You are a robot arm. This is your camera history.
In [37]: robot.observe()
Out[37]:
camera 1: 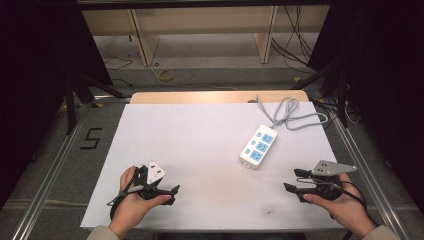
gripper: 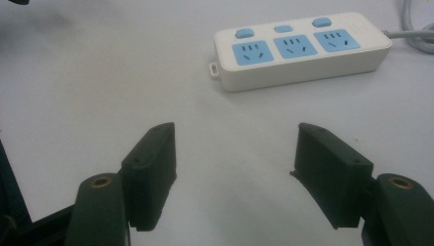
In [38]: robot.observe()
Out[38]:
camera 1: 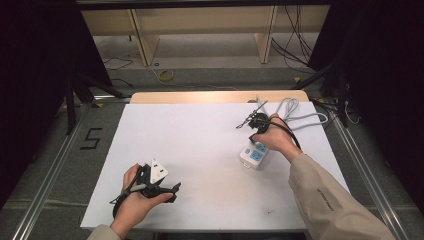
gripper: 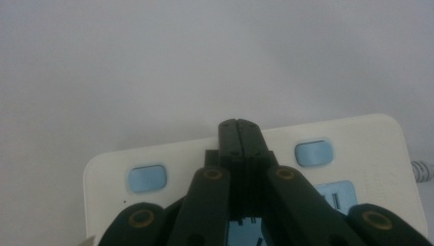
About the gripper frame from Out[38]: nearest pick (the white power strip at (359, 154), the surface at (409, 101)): The white power strip at (359, 154)
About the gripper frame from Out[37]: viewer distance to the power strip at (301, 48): 8.4 in
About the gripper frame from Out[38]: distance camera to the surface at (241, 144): 3.3 in
